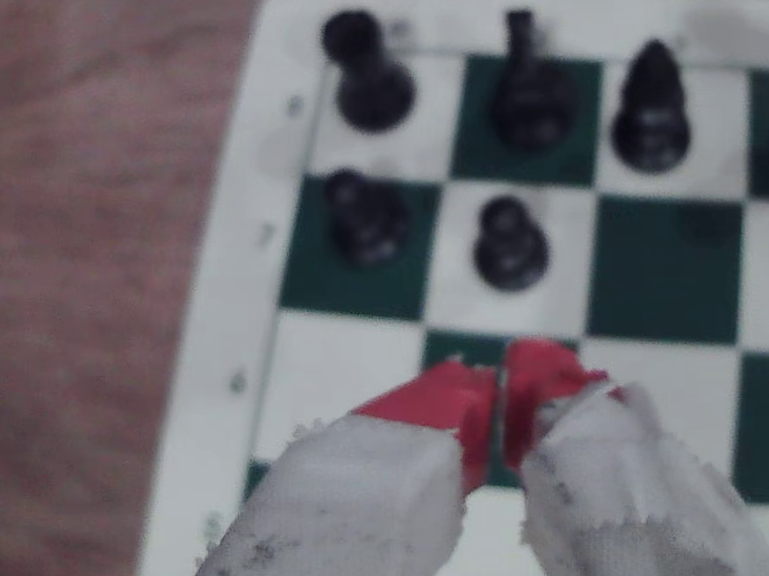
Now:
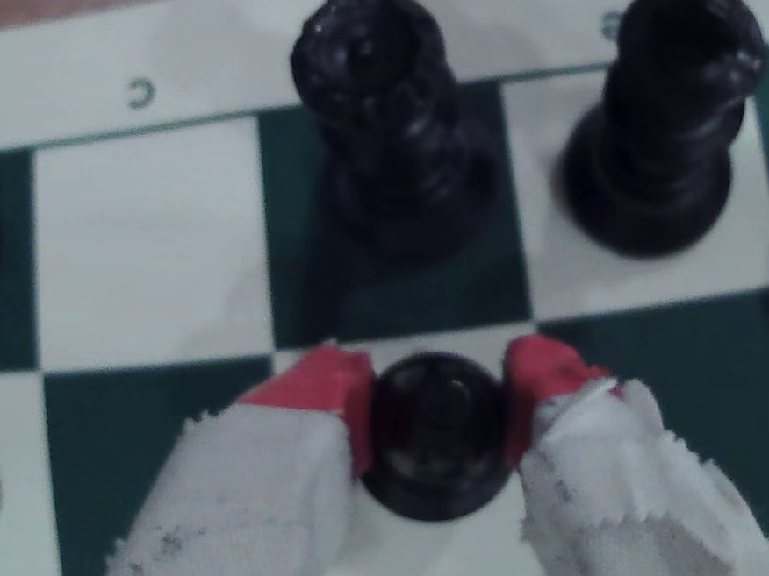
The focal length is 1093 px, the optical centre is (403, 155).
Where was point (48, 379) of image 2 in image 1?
[600, 197]
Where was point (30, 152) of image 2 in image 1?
[601, 65]
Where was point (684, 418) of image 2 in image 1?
out of view
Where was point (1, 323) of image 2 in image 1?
[573, 159]
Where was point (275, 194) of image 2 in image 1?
[754, 115]
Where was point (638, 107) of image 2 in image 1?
out of view
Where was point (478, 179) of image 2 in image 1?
out of view
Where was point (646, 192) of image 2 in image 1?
out of view
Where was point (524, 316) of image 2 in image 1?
out of view
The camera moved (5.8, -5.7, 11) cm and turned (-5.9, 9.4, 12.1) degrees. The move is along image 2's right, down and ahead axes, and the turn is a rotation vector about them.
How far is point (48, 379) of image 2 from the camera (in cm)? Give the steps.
Same point in image 1: (600, 197)
Lens distortion: too large to triangulate
Estimated depth ≈ 15.6 cm
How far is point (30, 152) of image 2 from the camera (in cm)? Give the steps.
Same point in image 1: (601, 65)
Lens distortion: too large to triangulate
Estimated depth ≈ 16.8 cm
